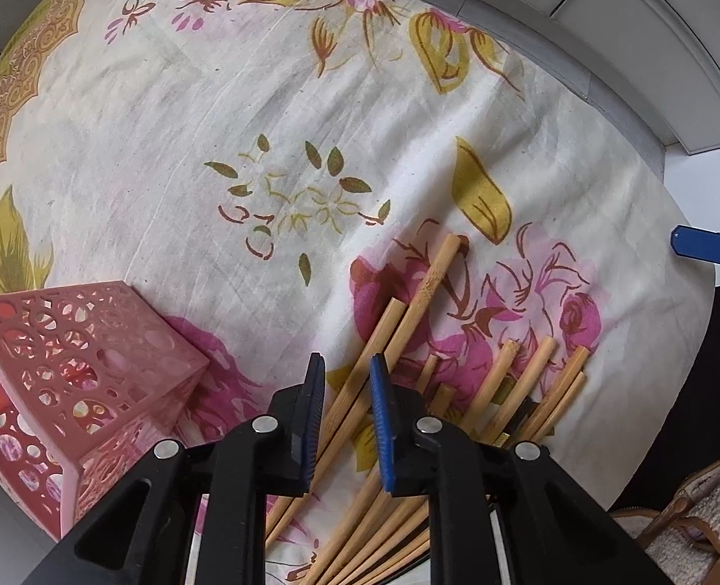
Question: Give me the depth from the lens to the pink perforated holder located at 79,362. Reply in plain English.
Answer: The estimated depth of the pink perforated holder located at 79,362 from the camera is 2.8 in.

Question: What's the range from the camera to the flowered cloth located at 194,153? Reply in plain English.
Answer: Looking through the camera, the flowered cloth located at 194,153 is about 5.2 in away.

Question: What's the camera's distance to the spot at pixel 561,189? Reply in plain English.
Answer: Looking through the camera, the spot at pixel 561,189 is about 5.3 in away.

